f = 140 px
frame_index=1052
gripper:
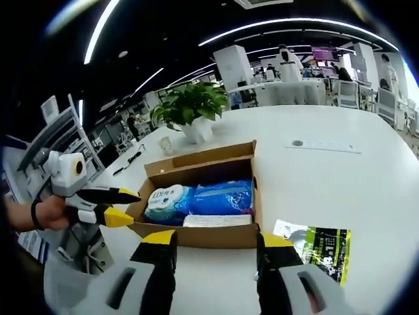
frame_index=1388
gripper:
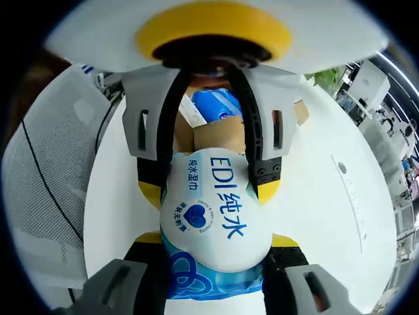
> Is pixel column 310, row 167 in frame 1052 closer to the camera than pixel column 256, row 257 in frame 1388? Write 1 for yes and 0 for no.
0
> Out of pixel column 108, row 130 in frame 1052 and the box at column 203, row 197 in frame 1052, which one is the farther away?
pixel column 108, row 130 in frame 1052
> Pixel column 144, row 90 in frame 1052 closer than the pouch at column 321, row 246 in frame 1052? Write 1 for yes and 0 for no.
0
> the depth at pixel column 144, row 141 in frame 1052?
1376 mm
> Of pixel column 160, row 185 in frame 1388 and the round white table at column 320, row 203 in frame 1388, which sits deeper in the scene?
the round white table at column 320, row 203 in frame 1388
